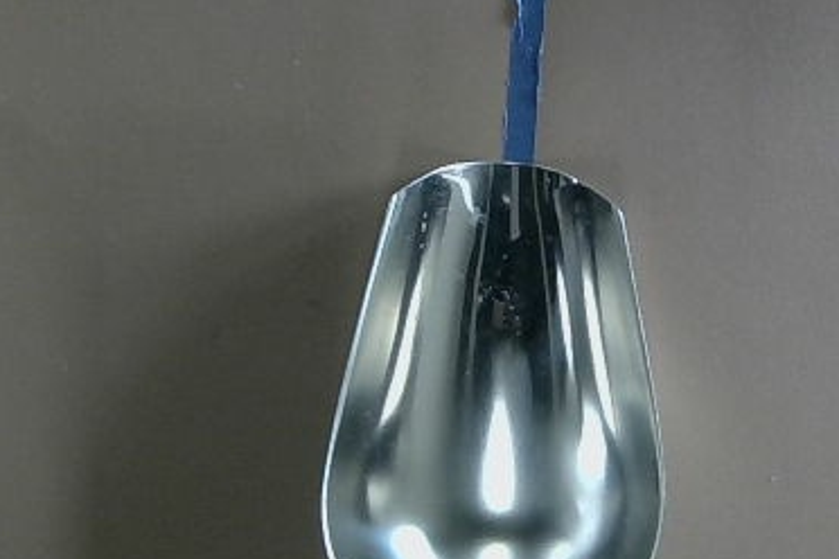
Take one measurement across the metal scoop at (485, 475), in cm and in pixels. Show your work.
Physical size ~ 9.9 cm
Opposite edges: (325, 475), (661, 475)
Apparent size = 661 - 325 = 336 px
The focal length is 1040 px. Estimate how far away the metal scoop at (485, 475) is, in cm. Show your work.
Depth = focal length * physical size / apparent size = 1040 * 9.9 / 336 = 30.6 cm
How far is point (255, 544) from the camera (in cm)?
33.4
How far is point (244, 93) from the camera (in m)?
0.33
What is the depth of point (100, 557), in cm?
33.4
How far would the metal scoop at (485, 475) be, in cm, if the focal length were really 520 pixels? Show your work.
Depth = focal length * physical size / apparent size = 520 * 9.9 / 336 = 15.3 cm
